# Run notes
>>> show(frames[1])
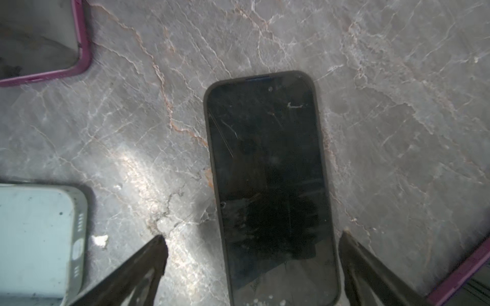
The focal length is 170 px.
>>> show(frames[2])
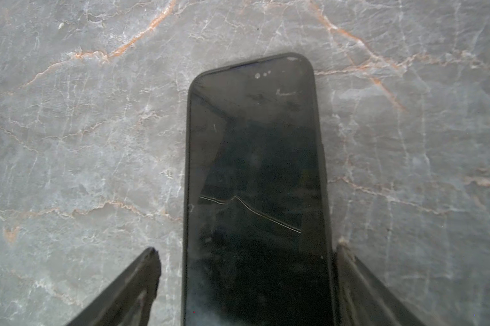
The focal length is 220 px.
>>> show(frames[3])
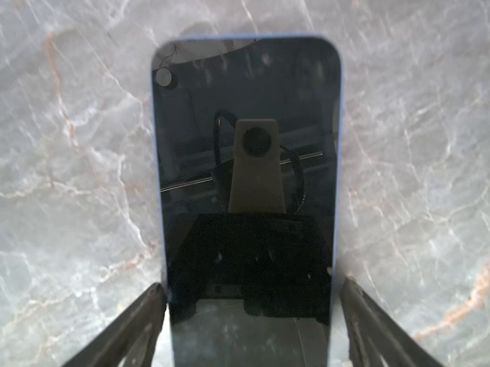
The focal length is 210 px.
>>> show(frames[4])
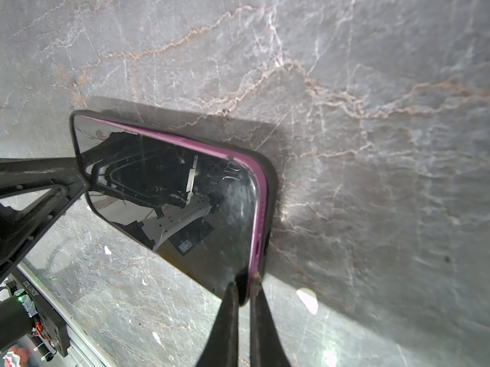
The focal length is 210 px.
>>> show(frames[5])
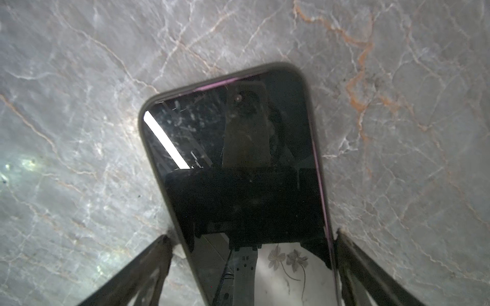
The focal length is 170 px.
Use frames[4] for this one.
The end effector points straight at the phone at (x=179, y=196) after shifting 3.0 cm left and 3.2 cm up.
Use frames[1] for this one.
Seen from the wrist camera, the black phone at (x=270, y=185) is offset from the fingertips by 1.4 cm right.
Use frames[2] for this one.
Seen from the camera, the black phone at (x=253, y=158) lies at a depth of 11.4 cm.
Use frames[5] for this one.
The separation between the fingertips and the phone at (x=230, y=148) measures 5.1 cm.
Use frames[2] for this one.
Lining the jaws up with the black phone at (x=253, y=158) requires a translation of 0.6 cm right and 2.7 cm up.
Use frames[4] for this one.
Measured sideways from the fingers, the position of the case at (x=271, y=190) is 1.3 cm right.
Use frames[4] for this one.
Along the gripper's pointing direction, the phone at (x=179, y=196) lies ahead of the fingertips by 2.7 cm.
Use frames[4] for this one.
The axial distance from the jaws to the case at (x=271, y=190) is 1.6 cm.
